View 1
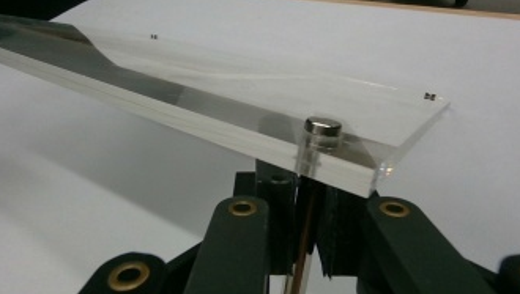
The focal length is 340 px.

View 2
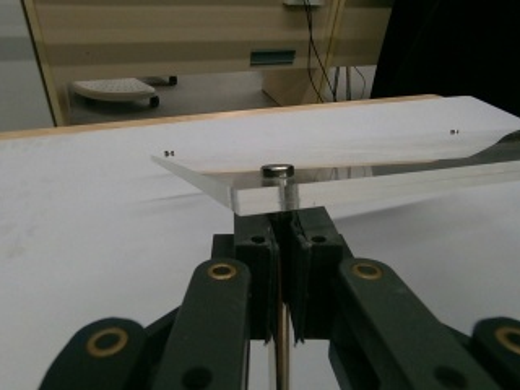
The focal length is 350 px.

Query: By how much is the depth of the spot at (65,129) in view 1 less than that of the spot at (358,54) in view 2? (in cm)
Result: 130.7 cm
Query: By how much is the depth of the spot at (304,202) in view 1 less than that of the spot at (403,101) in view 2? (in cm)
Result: 51.0 cm
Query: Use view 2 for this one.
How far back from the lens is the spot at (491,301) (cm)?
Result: 26.4 cm
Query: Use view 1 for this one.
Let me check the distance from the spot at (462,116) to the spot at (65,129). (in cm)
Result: 33.3 cm
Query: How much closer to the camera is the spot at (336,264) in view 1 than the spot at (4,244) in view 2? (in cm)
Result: 17.1 cm
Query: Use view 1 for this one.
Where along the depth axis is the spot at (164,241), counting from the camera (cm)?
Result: 21.3 cm
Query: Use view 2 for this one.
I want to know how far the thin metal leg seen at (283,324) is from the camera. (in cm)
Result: 9.0 cm
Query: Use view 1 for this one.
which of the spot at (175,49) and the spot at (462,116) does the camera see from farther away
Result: the spot at (175,49)
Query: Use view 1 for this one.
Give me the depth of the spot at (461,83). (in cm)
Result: 27.9 cm
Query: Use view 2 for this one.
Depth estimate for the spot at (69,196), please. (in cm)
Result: 30.3 cm
